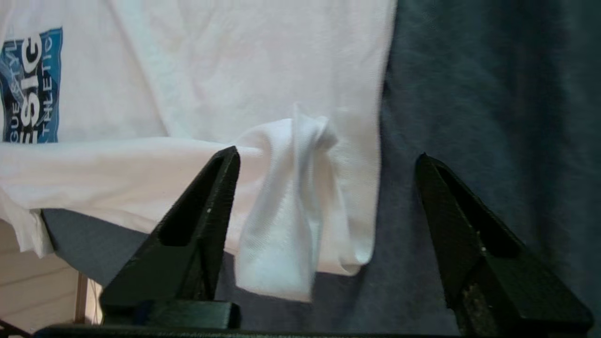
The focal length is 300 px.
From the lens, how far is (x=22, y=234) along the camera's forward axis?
1.225ft

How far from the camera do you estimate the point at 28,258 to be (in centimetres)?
125.0

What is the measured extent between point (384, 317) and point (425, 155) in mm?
83

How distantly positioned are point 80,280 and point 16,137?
4.710ft

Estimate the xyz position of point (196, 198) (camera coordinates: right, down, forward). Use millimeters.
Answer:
(-34, 9, 95)

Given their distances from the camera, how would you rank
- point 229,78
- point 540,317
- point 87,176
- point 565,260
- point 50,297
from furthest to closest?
point 50,297, point 87,176, point 229,78, point 565,260, point 540,317

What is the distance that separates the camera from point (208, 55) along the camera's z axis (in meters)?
0.211

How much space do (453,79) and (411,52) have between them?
0.022 m

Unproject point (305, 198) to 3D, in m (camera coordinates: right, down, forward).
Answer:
(0.001, 0.012, 0.127)

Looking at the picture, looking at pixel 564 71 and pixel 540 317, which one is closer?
pixel 540 317

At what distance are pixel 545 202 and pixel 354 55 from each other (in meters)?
0.104

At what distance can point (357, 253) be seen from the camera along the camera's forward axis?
146mm

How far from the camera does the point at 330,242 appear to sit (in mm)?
146

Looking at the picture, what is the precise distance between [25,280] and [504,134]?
1777 millimetres

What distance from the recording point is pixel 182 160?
18.2cm

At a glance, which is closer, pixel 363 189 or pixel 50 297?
pixel 363 189

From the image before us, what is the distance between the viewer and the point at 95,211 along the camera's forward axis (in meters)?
0.267

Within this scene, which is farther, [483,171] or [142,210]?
[142,210]

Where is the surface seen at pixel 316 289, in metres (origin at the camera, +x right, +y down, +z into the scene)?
(0.007, 0.069, 0.172)

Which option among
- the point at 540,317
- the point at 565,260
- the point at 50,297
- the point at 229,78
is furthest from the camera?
the point at 50,297

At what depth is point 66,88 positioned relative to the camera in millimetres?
303

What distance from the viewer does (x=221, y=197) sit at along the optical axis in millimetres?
97
